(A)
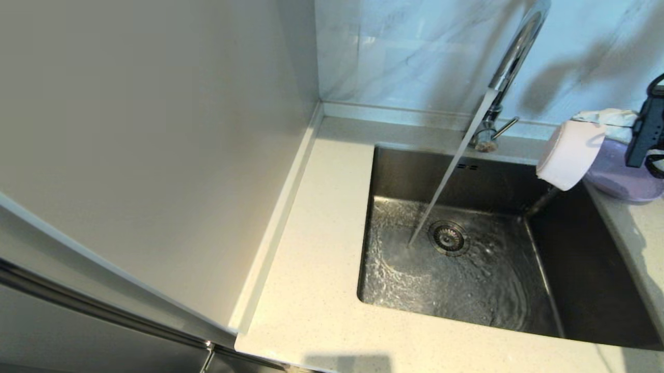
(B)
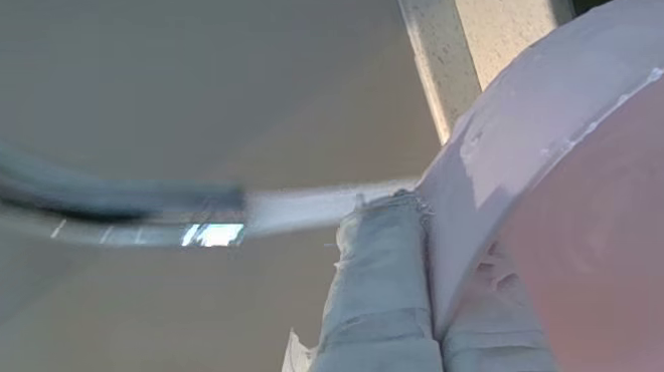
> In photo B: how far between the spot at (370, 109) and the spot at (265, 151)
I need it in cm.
10.7
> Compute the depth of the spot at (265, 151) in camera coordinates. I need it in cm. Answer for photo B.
60.8
